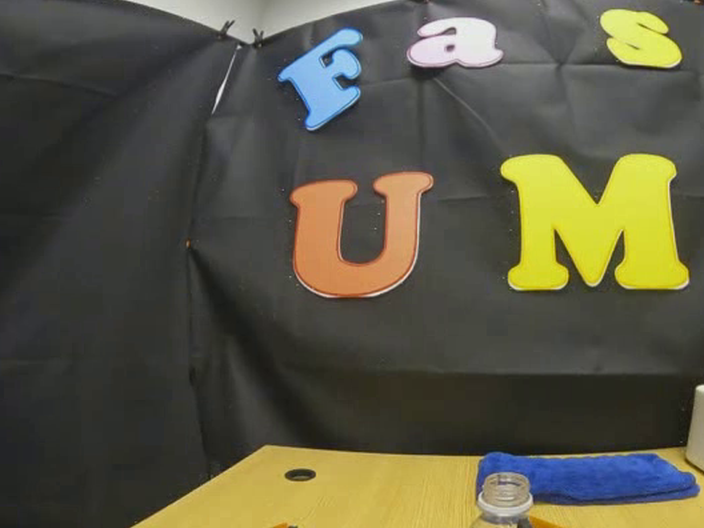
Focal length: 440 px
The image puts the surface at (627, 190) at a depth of 0.65 metres.
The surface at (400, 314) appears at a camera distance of 0.76 metres.
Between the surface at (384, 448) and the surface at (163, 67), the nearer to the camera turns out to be the surface at (384, 448).
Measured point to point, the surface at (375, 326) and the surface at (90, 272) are 0.57 metres apart.
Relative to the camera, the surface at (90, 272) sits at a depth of 0.72 metres.
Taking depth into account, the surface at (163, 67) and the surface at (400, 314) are 0.93 metres apart.
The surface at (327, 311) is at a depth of 0.81 metres.
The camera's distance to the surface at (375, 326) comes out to 0.77 metres.
